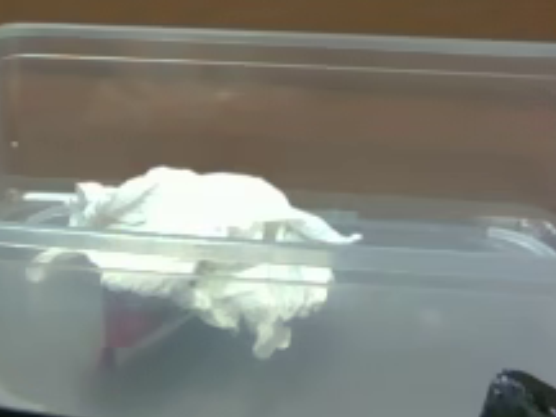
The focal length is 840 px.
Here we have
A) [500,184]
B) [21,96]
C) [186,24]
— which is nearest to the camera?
[21,96]

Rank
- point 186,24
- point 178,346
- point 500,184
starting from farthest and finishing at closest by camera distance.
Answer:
point 186,24 > point 500,184 > point 178,346

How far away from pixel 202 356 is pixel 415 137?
0.675 ft

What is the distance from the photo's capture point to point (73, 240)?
0.854ft

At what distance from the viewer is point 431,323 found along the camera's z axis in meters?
0.29

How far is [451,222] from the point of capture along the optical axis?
1.562 feet

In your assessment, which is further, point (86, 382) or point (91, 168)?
point (91, 168)

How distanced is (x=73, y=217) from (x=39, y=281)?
0.10m

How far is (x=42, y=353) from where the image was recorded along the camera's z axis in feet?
0.94

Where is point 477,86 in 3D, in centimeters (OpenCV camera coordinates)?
(9.5, -6.1, 44.0)

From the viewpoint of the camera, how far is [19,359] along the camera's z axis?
288 mm

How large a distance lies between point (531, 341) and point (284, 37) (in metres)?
0.19

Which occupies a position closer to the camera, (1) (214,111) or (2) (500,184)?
(1) (214,111)

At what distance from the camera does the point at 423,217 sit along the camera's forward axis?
1.557ft

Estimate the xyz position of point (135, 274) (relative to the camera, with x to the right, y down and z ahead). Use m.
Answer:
(-0.046, 0.022, 0.273)

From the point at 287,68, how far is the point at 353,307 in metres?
0.17

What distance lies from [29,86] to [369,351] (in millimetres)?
213

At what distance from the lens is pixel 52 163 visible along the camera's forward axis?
0.43m

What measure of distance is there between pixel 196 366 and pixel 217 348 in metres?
0.01

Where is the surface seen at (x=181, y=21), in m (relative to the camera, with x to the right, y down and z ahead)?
(-0.069, -0.134, 0.597)

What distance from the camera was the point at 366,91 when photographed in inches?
17.22

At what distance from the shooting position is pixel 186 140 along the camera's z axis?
0.44 m

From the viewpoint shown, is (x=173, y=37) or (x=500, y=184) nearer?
(x=173, y=37)
